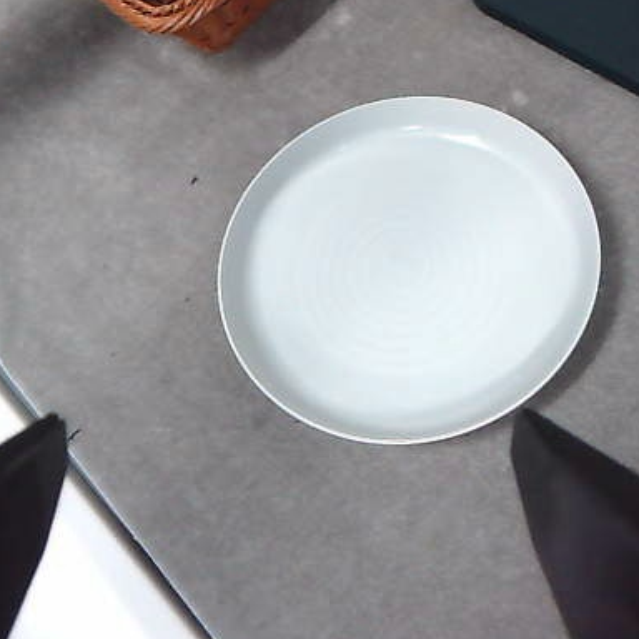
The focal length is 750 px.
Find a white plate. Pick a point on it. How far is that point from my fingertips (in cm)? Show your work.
Where the fingertips would meet: pixel (295, 436), depth ≈ 12.3 cm
White plate: pixel (411, 253), depth ≈ 38.0 cm
Ahead = object depth - fingertip depth = 38.0 - 12.3 = 25.7 cm
Right of the fingertips ≈ 6.1 cm
Down from the fingertips ≈ -3.1 cm
Straight-line distance = sqrt(ahead^2 + right^2 + down^2) = sqrt(25.7^2 + 6.1^2 + (-3.1)^2) = 26.6 cm
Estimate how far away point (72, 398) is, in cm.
40.8
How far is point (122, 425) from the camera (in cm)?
39.2
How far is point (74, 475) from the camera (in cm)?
39.1
